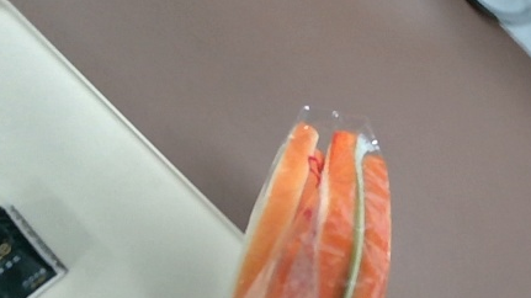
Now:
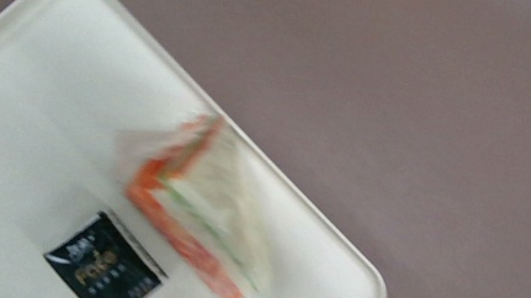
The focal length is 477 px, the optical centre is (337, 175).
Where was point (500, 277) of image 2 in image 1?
[392, 267]
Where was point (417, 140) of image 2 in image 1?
hidden
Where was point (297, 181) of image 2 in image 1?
[195, 179]
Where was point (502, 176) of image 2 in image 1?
[390, 172]
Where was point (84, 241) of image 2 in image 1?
out of view
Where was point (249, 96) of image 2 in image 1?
[149, 102]
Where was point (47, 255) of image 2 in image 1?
out of view
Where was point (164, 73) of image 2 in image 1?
[69, 81]
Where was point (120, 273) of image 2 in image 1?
[14, 264]
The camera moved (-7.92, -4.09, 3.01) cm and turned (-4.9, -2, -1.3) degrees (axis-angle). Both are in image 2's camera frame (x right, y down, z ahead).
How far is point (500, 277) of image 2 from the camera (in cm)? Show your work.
Same point in image 1: (392, 267)
Lens distortion: small
Without the rotation = (392, 267) rotated by (4.9, 2, 1.3) degrees = (407, 227)
Shift in x = 407 - 500 = -93 px
Pixels from centre = 407 - 337 = 70 px
Depth = (focal length × move right - pixels from centre × move ahead) / shift = (477 × (-7.92) - 70 × 3.01) / (-93) = (-3777.84 - 210.7) / (-93) = -3988.54 / (-93) = 42.9 cm
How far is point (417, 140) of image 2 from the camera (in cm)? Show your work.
Same point in image 1: hidden, so can't triangulate
Estimated depth ≈ 41.3 cm
